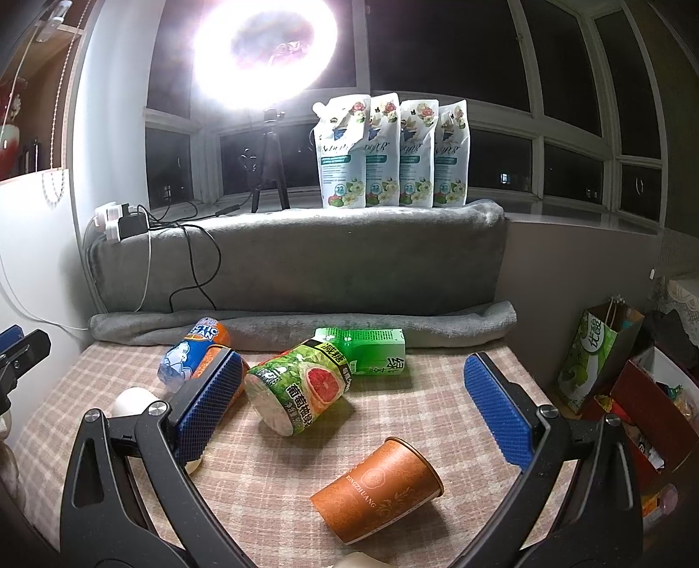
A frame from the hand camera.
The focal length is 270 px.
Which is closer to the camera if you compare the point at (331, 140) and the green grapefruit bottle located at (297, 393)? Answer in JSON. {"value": "green grapefruit bottle located at (297, 393)"}
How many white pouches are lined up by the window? There are four pouches lined up by the window.
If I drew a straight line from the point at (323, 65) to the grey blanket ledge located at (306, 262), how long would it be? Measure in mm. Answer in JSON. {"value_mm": 360}
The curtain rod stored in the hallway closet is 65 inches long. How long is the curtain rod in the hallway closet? 65 inches
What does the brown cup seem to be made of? Paper or thin cardboard
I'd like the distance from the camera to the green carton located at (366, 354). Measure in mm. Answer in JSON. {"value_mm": 319}
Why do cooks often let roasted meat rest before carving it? Resting helps the meat hold on to its juices when it is cut.
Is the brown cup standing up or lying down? Lying on its side
